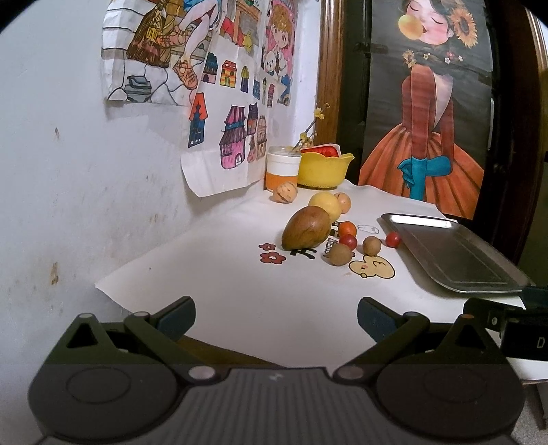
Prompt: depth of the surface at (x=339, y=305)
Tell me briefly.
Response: The estimated depth of the surface at (x=339, y=305) from the camera is 22.7cm.

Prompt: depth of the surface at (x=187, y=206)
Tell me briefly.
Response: The estimated depth of the surface at (x=187, y=206) from the camera is 34.6cm.

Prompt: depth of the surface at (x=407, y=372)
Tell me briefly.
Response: The estimated depth of the surface at (x=407, y=372) from the camera is 5.3cm.

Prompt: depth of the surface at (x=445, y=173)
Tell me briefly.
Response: The estimated depth of the surface at (x=445, y=173) from the camera is 89.8cm.

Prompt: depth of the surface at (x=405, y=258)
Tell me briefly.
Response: The estimated depth of the surface at (x=405, y=258) from the camera is 32.9cm.

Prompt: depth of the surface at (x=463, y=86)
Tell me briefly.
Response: The estimated depth of the surface at (x=463, y=86) from the camera is 72.6cm.

